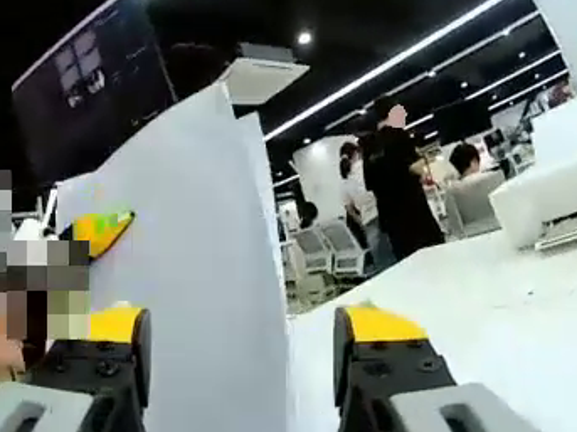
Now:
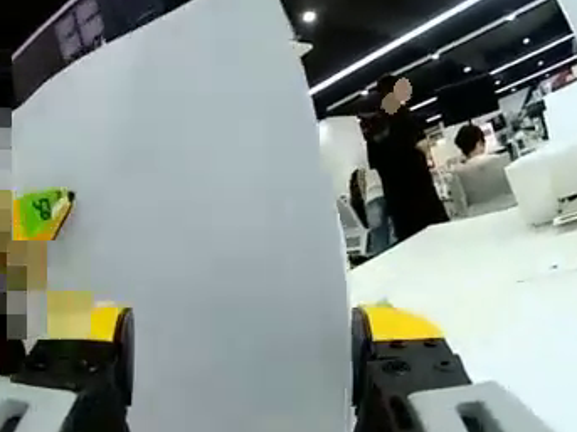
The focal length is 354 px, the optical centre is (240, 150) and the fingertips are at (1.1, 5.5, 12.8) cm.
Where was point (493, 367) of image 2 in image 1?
[479, 374]
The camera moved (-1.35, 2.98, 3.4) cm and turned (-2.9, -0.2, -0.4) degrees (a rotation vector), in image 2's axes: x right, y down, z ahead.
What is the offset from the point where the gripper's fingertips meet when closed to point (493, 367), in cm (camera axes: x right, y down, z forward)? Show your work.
In image 1: (479, 374)
Lens distortion: too large to triangulate
Depth ≈ 20.8 cm
Right of the camera ≈ 22.5 cm
Down from the camera ≈ 19.2 cm
From the fingertips = (right, down, depth) - fingertips = (22.5, 19.2, 20.8) - (1.1, 5.5, 12.8) = (21.4, 13.7, 8.0) cm
Would the fingertips close on that exact spot? no
